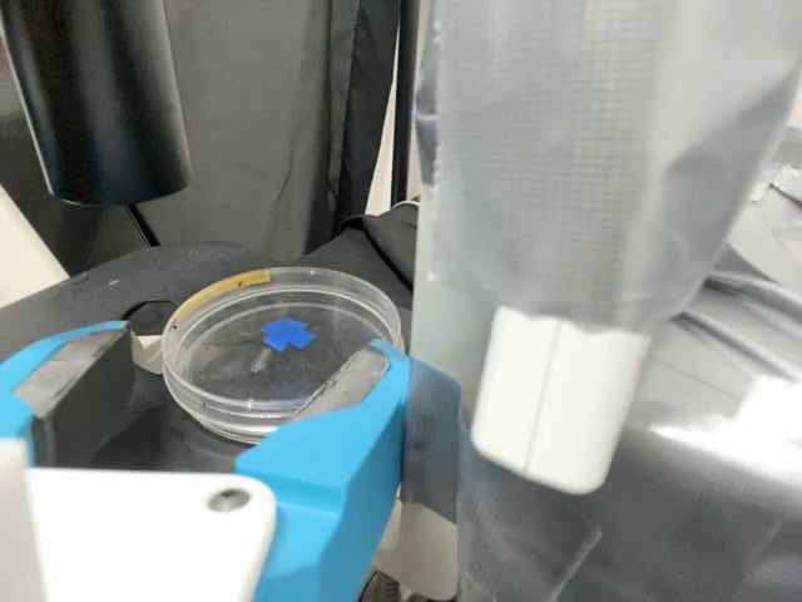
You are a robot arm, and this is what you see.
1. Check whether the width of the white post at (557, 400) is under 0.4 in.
No
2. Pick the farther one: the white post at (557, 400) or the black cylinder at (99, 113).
The black cylinder
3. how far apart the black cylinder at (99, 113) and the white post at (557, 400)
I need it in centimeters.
15.7 cm
